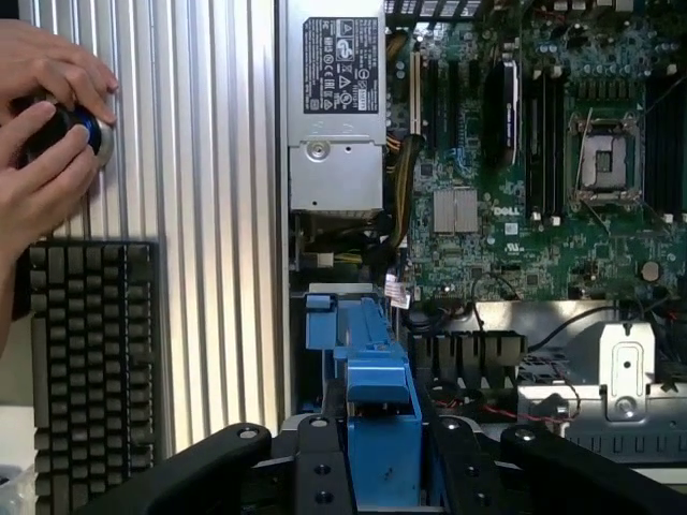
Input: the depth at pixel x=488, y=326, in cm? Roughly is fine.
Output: 45
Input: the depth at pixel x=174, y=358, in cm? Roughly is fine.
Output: 46
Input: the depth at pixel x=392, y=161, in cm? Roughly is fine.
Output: 40
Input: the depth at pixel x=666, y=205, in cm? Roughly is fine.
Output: 43
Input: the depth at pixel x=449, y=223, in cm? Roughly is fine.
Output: 43
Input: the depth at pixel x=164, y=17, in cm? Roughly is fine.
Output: 44
